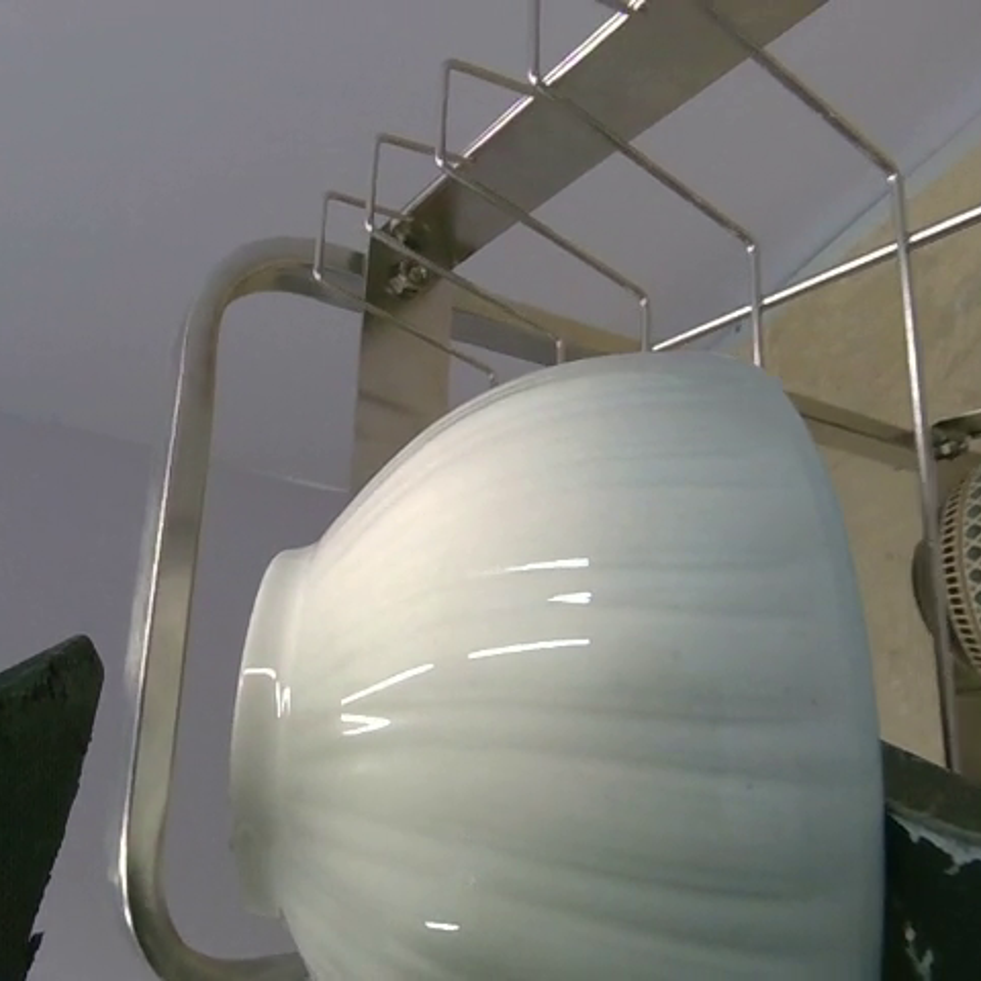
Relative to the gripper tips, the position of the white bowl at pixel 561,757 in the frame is lower.
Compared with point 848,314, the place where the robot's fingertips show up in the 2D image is lower.
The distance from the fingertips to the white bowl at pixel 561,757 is 0.067 m.
